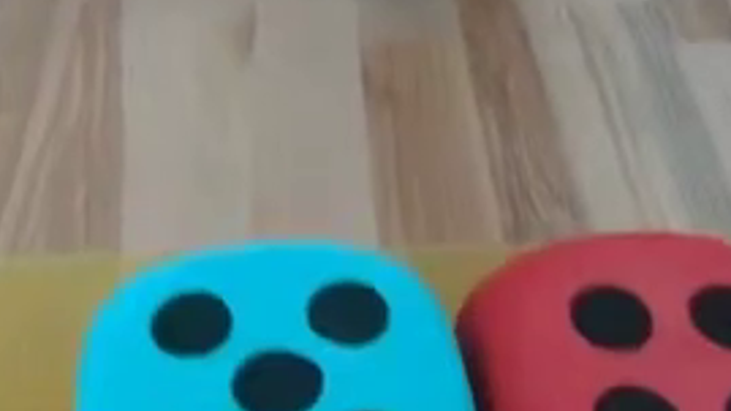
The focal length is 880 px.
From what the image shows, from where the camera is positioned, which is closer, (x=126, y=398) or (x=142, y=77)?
(x=126, y=398)

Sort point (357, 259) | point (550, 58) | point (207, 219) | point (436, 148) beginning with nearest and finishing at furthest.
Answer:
point (357, 259) < point (207, 219) < point (436, 148) < point (550, 58)

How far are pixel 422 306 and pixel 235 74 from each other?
0.201 meters

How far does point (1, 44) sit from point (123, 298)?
0.747ft

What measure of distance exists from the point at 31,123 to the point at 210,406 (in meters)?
0.211

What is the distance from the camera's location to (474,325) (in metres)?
0.193

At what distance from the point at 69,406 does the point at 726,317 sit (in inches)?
7.13

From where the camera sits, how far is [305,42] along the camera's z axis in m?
0.380

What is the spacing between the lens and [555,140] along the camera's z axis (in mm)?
345

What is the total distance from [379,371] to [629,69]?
0.800 ft

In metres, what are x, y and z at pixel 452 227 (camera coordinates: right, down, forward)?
(0.030, 0.008, 0.312)

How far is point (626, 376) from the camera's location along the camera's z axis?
0.573 ft

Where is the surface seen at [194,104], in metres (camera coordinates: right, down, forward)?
(-0.067, -0.038, 0.351)

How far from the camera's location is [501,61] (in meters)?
0.377

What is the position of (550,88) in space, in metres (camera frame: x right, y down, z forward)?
(0.074, -0.046, 0.366)

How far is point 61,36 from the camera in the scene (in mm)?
377

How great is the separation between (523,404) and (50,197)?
20.6cm

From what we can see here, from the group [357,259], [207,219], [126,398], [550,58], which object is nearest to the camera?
[126,398]

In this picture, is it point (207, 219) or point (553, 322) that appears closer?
point (553, 322)

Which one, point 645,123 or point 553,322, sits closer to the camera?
point 553,322

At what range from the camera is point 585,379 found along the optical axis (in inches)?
6.85

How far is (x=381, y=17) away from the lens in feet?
1.294

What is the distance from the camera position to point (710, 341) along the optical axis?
182 millimetres
